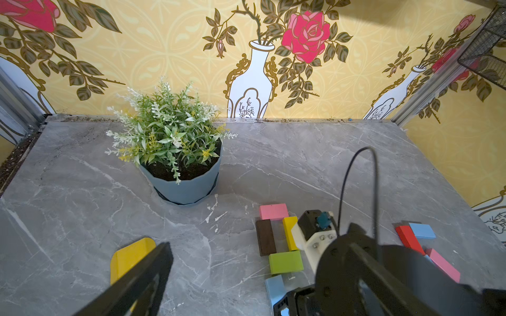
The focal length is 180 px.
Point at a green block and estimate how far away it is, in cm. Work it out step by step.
Position in the image: (285, 262)
Edge pixels: (269, 264), (301, 260)
Span in the image = sqrt((301 - 269)^2 + (264 - 260)^2) = 32 px
Physical span ≈ 6.1 cm
Distance from the camera = focal length * physical span / span in the image = 180 * 6.1 / 32 = 34.3 cm
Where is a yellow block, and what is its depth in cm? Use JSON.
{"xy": [288, 221], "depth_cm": 37.2}
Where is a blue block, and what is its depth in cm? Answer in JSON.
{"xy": [422, 231], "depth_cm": 42.0}
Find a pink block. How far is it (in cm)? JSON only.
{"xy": [436, 256], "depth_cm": 38.9}
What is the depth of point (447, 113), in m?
0.627
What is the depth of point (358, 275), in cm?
8.3
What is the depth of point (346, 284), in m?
0.151
